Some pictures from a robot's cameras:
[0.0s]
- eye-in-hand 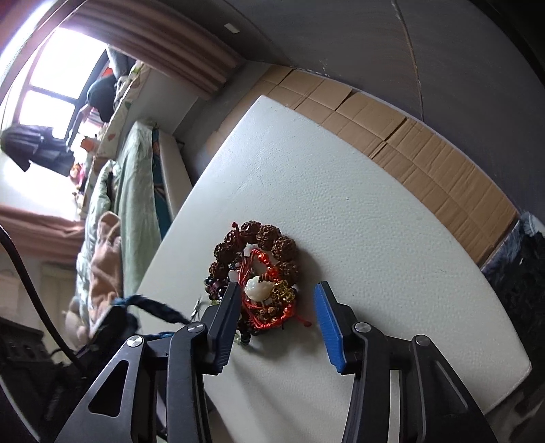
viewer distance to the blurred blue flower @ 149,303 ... 5.7 inches
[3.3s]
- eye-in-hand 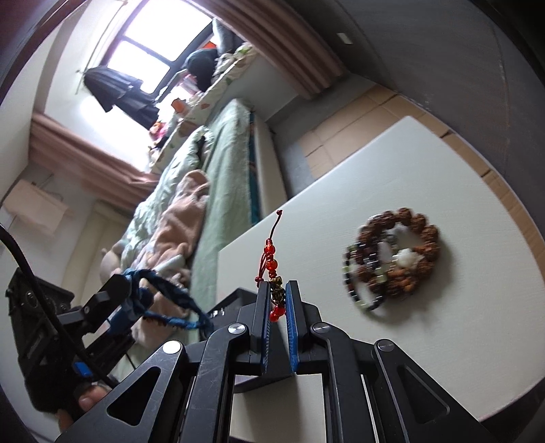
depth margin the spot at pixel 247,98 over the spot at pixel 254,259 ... 41.6 inches
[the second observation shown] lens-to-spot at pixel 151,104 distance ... 64.5 inches
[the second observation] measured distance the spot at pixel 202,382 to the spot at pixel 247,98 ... 69.4 inches
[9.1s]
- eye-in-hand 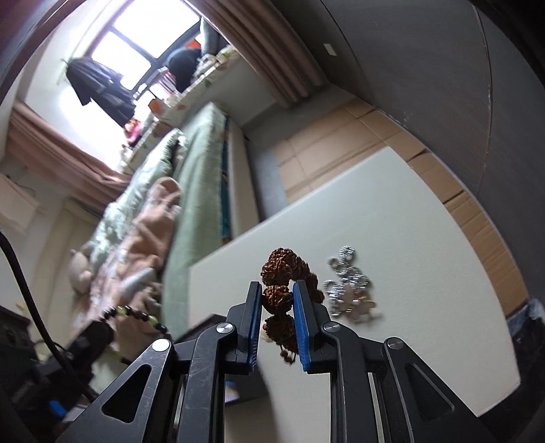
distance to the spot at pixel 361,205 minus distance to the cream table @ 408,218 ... 1.9 inches
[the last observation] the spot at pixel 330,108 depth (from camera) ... 45.3 inches
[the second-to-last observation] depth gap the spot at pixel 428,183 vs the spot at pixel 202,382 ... 5.1 inches
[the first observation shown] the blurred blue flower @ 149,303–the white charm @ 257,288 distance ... 3.6 inches
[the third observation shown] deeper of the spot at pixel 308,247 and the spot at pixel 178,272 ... the spot at pixel 178,272
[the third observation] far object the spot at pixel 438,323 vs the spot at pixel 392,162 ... the spot at pixel 392,162
